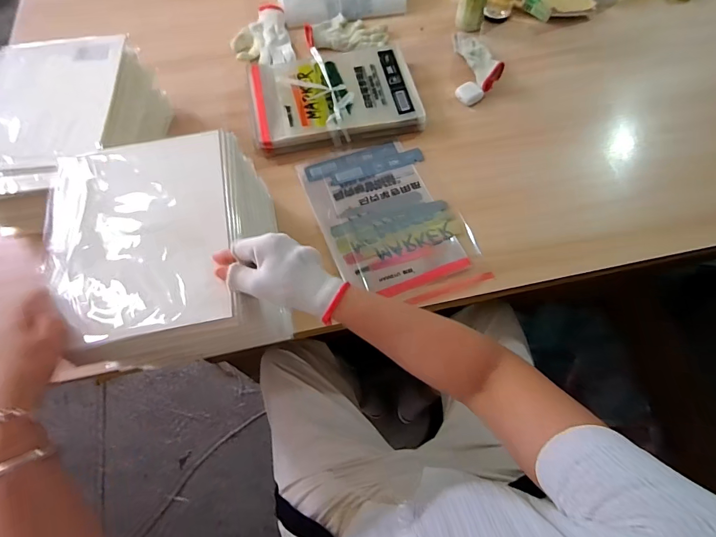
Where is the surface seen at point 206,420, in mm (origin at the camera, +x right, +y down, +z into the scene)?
(-513, 513, 1317)

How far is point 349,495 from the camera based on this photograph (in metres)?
0.517

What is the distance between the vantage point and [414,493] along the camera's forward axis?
0.506 metres

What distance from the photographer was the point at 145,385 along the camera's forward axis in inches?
52.71

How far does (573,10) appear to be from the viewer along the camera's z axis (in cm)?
94.2

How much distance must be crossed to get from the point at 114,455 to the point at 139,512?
200 mm

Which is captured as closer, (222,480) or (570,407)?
(570,407)

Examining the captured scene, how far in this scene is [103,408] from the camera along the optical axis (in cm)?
132.0

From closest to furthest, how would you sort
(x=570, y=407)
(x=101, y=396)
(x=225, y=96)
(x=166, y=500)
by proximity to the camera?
(x=570, y=407) < (x=225, y=96) < (x=166, y=500) < (x=101, y=396)

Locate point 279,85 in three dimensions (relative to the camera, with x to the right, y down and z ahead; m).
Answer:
(-0.161, -0.375, 0.800)

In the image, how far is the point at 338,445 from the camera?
59.9 centimetres

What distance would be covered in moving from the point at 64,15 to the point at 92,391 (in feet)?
3.743

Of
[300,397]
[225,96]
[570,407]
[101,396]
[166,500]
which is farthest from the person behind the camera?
[101,396]

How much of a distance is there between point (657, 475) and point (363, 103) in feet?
2.388

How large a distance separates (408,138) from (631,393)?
830mm

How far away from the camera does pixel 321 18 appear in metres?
0.948

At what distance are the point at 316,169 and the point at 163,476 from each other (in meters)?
1.118

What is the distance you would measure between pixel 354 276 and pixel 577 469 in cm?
43.0

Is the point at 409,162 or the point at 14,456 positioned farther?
the point at 409,162

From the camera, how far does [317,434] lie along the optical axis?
24.42 inches

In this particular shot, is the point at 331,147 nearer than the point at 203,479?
Yes

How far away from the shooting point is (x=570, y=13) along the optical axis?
92.4 centimetres

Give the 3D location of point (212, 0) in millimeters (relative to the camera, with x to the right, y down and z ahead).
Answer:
(-404, -741, 1079)
